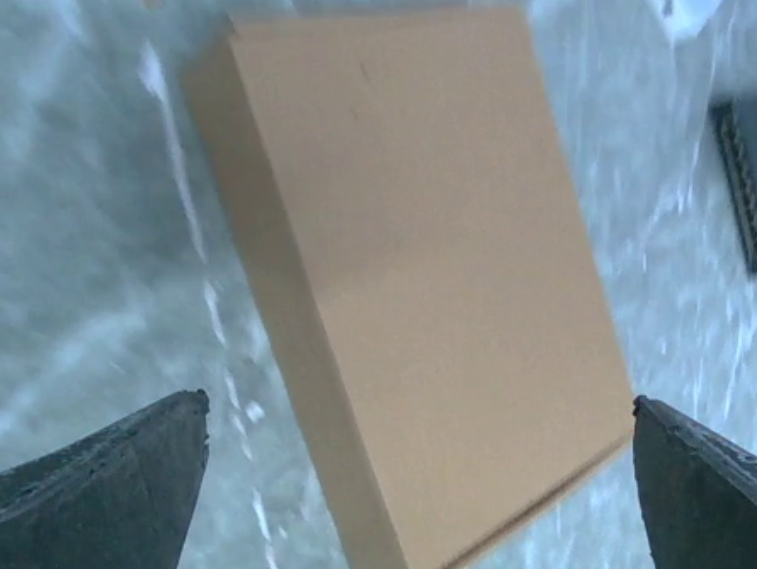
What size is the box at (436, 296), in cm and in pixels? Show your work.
True size ~ 26.0 cm
Endpoints: (342, 17), (516, 530)
Size in pixels = sqrt((516 - 342)**2 + (530 - 17)**2) = 542 px
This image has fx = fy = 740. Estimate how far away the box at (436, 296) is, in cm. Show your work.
Distance = focal length * true size / size in pixels = 740 * 26.0 / 542 = 35.5 cm
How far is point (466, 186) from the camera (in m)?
0.372
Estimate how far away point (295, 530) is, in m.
0.363
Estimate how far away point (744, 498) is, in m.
0.093
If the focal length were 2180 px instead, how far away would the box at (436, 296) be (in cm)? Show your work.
Distance = focal length * true size / size in pixels = 2180 * 26.0 / 542 = 104.6 cm
